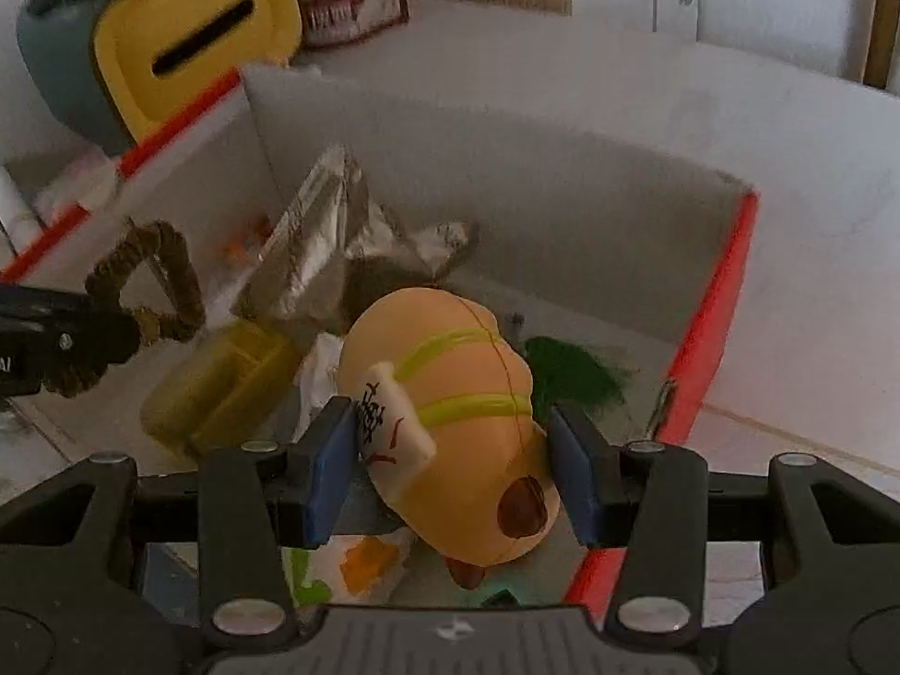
Depth reading at the box at (621, 247)?

Close to 0.298 meters.

For my lab report, what is the width of the toy at (451, 439)?

0.039 meters, roughly.

Measure the straight-line distance from the box at (621, 247) to the toy at (451, 439).

I get 0.187 meters.

